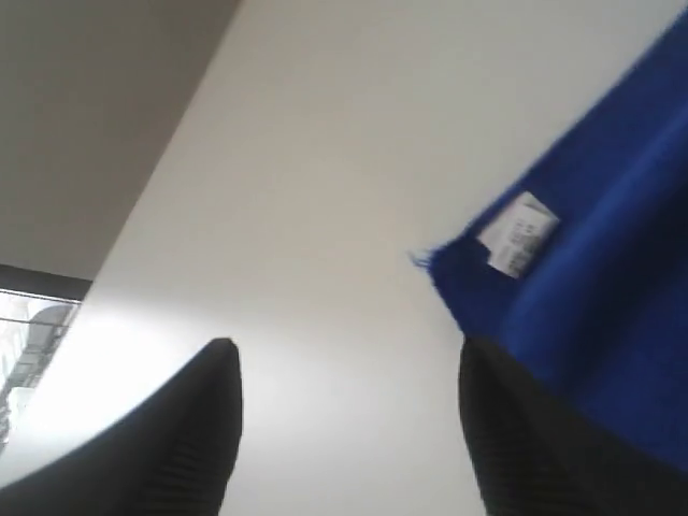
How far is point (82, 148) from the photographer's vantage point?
612 mm

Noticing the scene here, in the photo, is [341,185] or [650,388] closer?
[650,388]

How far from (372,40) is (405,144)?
7.8 centimetres

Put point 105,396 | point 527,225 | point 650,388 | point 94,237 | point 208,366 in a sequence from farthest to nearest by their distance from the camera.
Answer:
1. point 94,237
2. point 105,396
3. point 527,225
4. point 650,388
5. point 208,366

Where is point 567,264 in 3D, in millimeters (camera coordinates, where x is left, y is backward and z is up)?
(-75, -177, -10)

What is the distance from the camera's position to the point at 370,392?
0.226 metres

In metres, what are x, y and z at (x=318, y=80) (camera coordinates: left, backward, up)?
(0.014, -0.322, 0.094)

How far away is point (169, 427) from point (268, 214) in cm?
23.9

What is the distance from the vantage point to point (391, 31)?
0.283 metres

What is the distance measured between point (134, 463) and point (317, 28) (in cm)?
31.2

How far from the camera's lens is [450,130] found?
0.234m

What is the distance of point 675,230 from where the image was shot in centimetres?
16.1

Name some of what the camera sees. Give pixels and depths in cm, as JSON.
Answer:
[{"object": "white tag", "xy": [518, 248], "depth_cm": 19.5}, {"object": "towel", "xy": [602, 291], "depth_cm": 16.9}]

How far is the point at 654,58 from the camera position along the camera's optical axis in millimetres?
180

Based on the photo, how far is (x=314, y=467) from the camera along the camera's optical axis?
237 millimetres

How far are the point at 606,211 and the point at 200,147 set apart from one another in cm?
31.8

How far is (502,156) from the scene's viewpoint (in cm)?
21.1

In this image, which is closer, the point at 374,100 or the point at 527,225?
the point at 527,225
